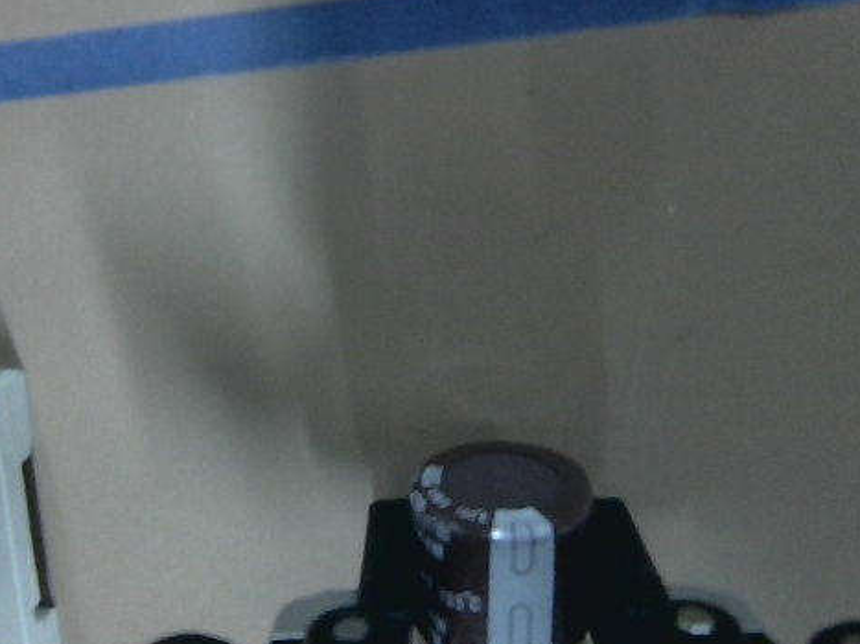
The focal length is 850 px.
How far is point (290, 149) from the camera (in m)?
0.146
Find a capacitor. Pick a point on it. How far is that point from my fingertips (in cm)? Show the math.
Where the fingertips would meet: pixel (494, 553), depth ≈ 16.0 cm
Capacitor: pixel (499, 510), depth ≈ 13.3 cm
Ahead = object depth - fingertip depth = 13.3 - 16.0 = -2.7 cm
Right of the fingertips ≈ -0.1 cm
Down from the fingertips ≈ -1.7 cm
Distance = √(ahead² + right² + down²) = √((-2.7)² + (-0.1)² + (-1.7)²) = 3.2 cm
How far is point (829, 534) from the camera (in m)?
0.160
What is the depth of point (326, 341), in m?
0.155
